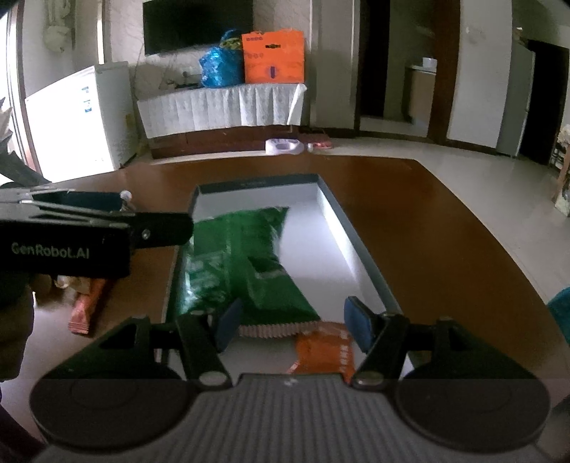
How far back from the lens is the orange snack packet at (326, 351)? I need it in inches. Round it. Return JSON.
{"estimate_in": 7}
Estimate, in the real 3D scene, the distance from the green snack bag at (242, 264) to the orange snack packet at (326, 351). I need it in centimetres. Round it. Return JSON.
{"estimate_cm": 8}
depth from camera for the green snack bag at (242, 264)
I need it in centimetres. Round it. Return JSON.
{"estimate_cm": 17}
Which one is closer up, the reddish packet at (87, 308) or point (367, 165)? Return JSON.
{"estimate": "reddish packet at (87, 308)"}
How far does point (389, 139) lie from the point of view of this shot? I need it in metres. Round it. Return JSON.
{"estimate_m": 2.26}
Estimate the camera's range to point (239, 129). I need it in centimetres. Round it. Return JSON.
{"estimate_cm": 178}
